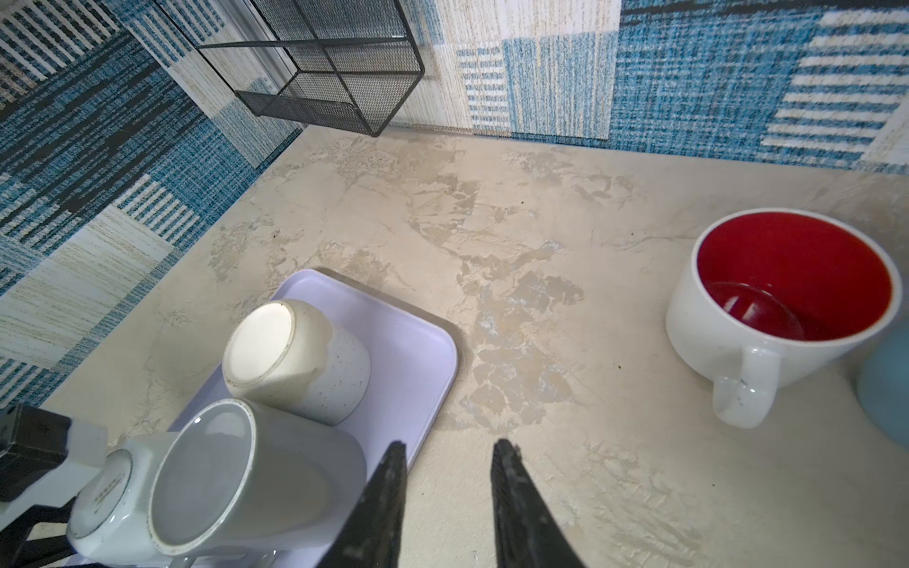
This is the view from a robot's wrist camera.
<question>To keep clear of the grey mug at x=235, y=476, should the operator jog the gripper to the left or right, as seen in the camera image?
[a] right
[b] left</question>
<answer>[a] right</answer>
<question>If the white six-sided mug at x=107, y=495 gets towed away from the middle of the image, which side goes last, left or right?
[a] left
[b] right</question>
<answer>[b] right</answer>
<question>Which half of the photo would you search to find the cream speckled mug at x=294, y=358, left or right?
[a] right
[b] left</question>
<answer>[b] left</answer>
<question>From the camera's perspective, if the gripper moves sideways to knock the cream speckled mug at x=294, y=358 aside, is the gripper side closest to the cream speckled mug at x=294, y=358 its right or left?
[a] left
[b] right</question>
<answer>[a] left</answer>
